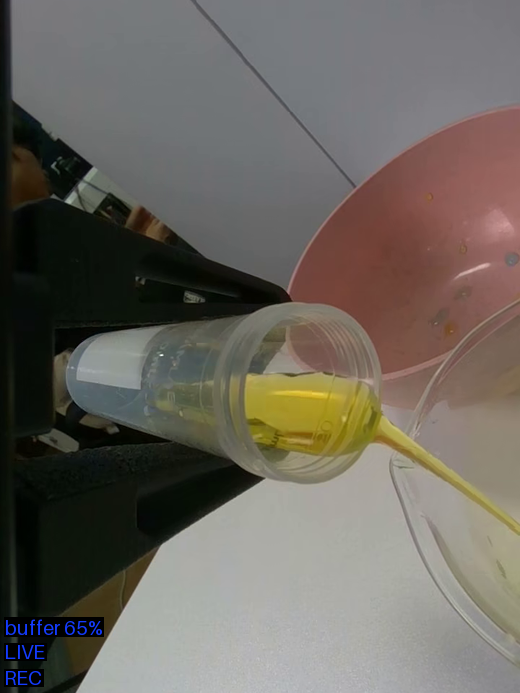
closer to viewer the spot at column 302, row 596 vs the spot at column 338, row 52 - the spot at column 302, row 596
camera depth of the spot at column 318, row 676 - 207 millimetres
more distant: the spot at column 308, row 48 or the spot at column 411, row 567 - the spot at column 308, row 48
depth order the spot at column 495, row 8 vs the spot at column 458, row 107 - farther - the spot at column 458, row 107
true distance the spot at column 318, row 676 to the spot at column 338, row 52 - 353 millimetres
